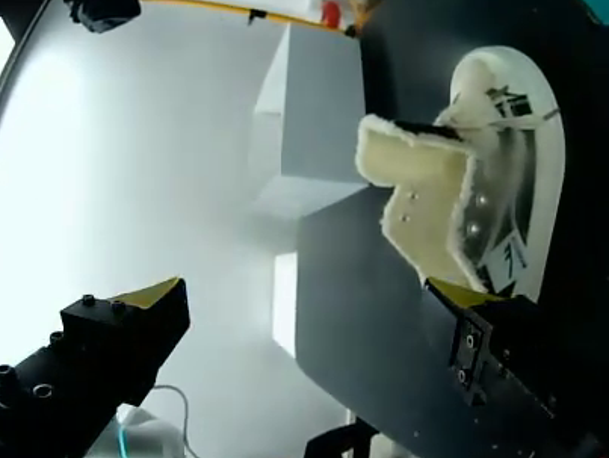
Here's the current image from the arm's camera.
extra depth of pixel (251, 422) over pixel (407, 188): 51.3 in.
less depth (pixel (330, 2) vs pixel (528, 55)): Pixel (528, 55).
depth of pixel (173, 286): 4.3 in.
pixel (467, 30) camera distance: 10.3 in.
pixel (183, 224) distance from lens: 60.9 in.
spatial distance pixel (467, 30) to pixel (330, 2): 81.1 in.
